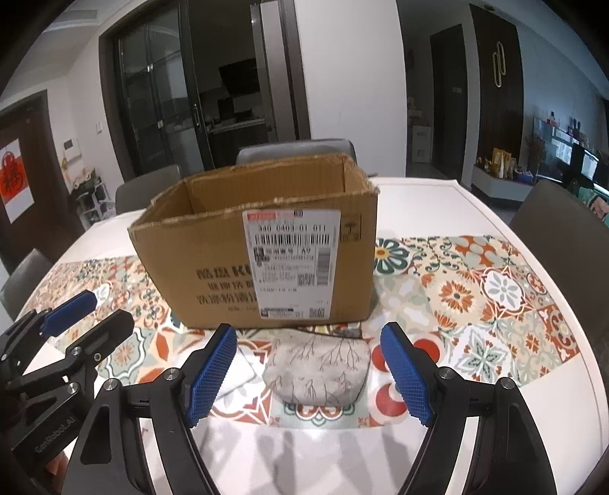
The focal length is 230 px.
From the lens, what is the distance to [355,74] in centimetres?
97.7

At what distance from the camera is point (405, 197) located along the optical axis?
1.621 ft

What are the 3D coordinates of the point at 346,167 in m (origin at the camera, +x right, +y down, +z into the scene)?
(0.046, -0.114, 0.266)

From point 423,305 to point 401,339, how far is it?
0.635 ft

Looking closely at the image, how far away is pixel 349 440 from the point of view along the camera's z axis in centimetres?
15.6

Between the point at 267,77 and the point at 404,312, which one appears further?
the point at 267,77

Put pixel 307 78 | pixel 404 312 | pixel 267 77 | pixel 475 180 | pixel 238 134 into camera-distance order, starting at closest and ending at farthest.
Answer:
pixel 404 312 → pixel 307 78 → pixel 267 77 → pixel 475 180 → pixel 238 134

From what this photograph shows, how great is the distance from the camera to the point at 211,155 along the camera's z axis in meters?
1.432

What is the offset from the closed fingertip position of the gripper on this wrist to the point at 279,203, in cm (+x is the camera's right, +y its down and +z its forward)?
(-2.1, -7.9, 3.4)

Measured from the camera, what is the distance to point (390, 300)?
0.901ft

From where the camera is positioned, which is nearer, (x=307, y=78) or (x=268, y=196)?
(x=268, y=196)

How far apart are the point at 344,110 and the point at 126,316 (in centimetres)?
139.9

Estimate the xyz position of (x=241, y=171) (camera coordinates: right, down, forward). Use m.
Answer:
(-0.087, -0.119, 0.284)

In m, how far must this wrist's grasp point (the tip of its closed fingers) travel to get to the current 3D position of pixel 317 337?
0.116

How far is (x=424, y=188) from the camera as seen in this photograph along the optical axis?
533 mm

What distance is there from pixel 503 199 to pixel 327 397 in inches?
100.75

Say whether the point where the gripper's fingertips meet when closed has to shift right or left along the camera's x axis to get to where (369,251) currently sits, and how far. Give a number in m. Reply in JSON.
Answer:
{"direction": "right", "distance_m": 0.051}

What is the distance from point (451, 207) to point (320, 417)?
48.8 cm

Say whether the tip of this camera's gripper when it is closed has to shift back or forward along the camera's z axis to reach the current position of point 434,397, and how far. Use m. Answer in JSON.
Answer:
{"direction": "back", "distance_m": 0.066}

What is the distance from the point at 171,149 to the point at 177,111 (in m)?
0.302

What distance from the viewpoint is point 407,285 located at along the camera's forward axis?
0.950 ft

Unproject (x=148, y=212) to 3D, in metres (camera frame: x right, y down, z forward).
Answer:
(-0.175, -0.055, 0.211)

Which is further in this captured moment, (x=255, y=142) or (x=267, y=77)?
(x=255, y=142)

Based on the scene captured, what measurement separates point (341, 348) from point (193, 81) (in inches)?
67.84

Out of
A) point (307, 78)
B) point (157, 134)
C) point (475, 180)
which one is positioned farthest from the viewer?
point (475, 180)

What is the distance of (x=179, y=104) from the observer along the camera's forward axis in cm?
118.6

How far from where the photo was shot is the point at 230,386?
0.681ft
